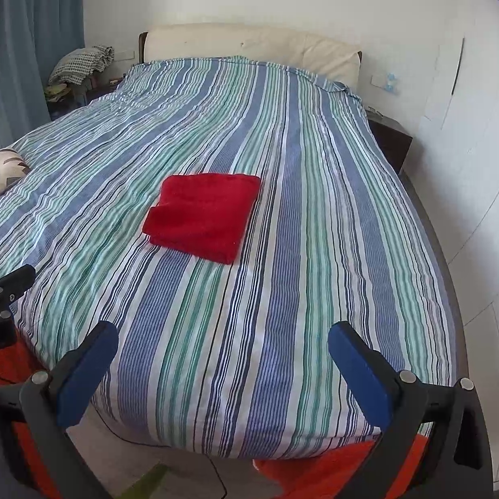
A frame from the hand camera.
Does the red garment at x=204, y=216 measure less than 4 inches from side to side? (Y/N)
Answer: N
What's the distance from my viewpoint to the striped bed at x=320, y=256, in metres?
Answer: 0.463 metres
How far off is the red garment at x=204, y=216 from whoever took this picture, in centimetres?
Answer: 49.4 centimetres
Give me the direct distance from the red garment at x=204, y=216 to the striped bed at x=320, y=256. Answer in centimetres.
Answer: 24.3 centimetres
